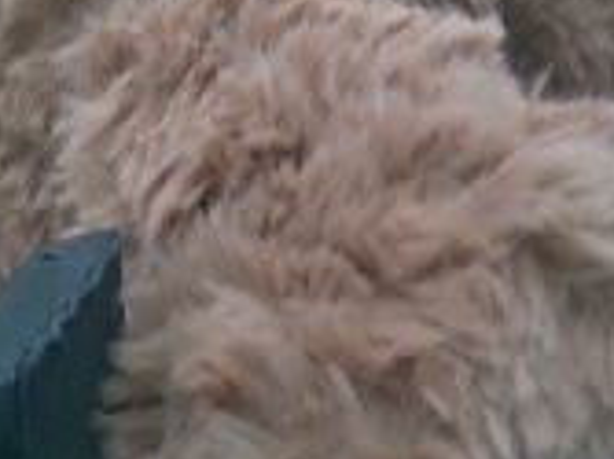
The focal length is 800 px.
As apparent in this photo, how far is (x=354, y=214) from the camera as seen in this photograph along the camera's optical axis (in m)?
0.077

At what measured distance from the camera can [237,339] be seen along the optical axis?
74 millimetres

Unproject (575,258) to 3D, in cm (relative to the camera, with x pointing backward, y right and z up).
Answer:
(-7.2, 2.4, -0.3)

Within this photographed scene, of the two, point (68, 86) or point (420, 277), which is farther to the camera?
point (68, 86)

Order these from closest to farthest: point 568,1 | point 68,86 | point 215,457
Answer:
point 215,457, point 68,86, point 568,1

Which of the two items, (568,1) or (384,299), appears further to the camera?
(568,1)

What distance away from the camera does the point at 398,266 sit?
0.238 feet

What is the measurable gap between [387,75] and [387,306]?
2.6 cm

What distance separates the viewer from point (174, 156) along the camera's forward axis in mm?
88

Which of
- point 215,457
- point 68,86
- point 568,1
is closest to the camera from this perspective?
point 215,457

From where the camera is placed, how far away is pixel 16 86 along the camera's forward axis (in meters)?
0.113

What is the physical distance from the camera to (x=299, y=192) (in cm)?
8.0

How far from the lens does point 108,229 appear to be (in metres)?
0.091

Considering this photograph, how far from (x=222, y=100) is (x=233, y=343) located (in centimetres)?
2.9

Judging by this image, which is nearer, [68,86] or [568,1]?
[68,86]

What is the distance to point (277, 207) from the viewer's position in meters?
0.080

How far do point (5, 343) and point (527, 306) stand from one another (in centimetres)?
4.6

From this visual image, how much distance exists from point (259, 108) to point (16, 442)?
0.042 metres

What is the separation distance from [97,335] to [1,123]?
0.177 ft

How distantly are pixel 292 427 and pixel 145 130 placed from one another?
0.040m

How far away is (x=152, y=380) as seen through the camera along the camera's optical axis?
7.8cm

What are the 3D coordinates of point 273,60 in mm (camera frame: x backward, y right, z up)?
(-88, -4, 19)

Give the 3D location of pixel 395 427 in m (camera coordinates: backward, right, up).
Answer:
(-0.069, 0.008, -0.017)
